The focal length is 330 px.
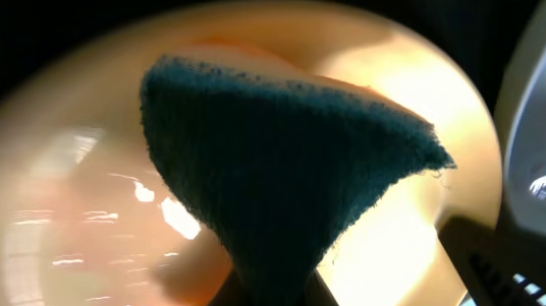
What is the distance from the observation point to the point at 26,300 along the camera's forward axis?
0.341ft

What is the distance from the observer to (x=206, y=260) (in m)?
0.12

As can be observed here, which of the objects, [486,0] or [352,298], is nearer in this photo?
[486,0]

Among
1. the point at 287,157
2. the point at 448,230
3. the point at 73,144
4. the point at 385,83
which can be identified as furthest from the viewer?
the point at 448,230

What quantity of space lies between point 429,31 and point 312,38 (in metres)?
0.05

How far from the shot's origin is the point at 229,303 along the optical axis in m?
0.07

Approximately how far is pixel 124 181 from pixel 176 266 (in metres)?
0.04

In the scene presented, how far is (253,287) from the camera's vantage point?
0.07 meters

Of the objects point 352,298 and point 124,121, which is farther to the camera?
point 352,298

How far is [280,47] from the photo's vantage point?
91 mm

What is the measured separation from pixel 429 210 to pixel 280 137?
105 millimetres

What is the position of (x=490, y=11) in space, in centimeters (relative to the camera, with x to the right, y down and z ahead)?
(7.8, -5.1, 11.7)

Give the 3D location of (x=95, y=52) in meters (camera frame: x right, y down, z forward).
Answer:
(-0.042, -0.024, 0.078)

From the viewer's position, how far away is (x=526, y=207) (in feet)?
0.50

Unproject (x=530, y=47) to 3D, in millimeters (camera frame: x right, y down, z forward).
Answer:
(95, -39, 121)

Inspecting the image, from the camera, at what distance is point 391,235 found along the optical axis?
0.14 metres

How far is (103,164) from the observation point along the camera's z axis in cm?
9.2

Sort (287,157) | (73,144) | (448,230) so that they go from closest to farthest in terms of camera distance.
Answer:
1. (287,157)
2. (73,144)
3. (448,230)

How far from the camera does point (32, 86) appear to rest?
8.0 cm

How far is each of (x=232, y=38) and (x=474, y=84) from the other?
0.10 metres

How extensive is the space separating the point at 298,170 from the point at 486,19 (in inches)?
4.08

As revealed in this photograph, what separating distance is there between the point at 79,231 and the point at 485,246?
5.80 inches

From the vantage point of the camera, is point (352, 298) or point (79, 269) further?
point (352, 298)
